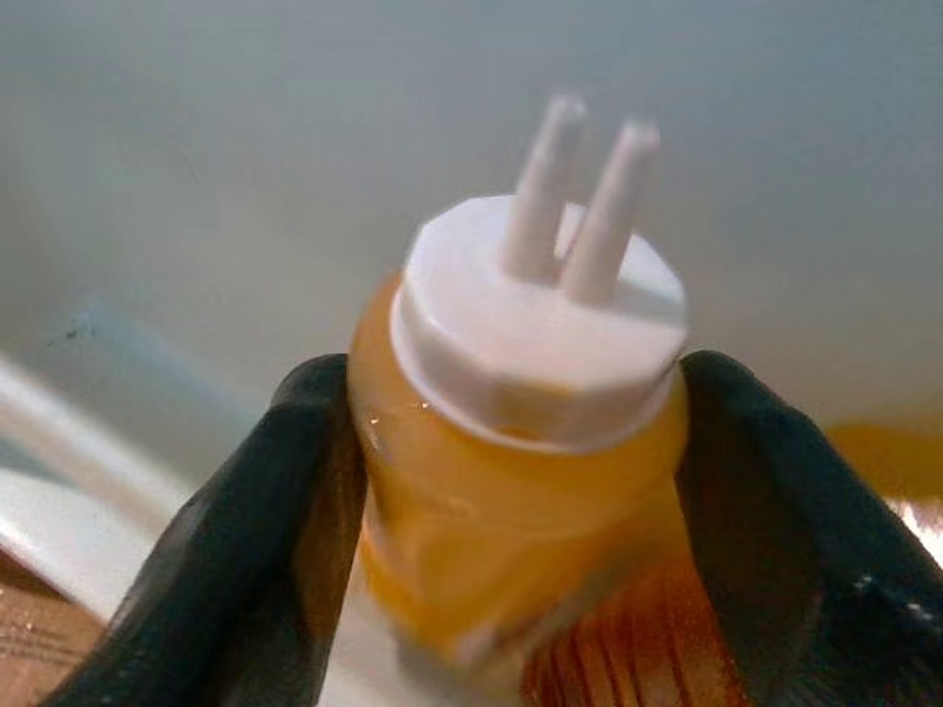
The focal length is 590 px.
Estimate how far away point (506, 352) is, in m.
0.063
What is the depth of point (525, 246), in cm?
6.6
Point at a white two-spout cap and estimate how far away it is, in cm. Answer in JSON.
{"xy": [538, 323], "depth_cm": 6.5}
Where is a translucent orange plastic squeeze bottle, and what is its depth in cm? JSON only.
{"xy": [519, 401], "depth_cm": 6.4}
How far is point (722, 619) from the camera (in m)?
0.075
